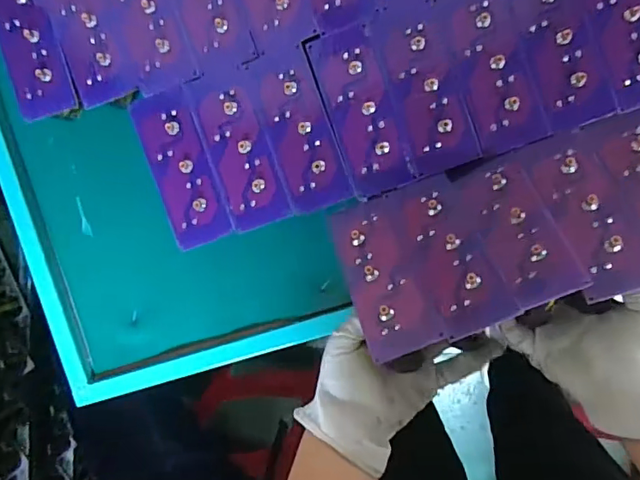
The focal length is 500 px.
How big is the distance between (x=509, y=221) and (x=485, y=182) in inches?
1.54

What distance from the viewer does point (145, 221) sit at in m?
0.522

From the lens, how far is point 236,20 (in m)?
0.431

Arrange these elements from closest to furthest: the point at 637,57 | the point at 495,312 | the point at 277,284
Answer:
the point at 495,312, the point at 637,57, the point at 277,284

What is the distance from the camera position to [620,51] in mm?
393

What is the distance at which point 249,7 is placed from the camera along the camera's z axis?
0.429 metres

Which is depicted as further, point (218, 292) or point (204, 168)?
point (218, 292)

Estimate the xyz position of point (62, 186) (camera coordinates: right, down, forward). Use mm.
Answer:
(-260, -54, 514)

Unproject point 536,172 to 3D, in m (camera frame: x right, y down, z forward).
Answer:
(0.170, -0.053, 0.392)

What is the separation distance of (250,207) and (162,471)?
1.670 feet

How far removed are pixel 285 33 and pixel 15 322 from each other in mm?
654

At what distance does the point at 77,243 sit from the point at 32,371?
429 millimetres

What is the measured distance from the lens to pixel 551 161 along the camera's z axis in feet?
1.293

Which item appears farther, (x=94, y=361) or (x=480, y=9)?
(x=94, y=361)

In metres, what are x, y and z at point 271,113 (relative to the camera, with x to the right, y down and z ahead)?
(-0.041, -0.109, 0.433)

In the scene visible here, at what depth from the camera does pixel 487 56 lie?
0.407m

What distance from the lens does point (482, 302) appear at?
35.4 cm

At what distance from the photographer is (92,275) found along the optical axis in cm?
51.8

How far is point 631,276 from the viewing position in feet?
1.124

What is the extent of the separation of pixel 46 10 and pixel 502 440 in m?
0.920

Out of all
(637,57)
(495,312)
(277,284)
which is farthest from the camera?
(277,284)

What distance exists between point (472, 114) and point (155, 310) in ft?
1.185

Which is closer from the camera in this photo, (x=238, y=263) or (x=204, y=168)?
(x=204, y=168)
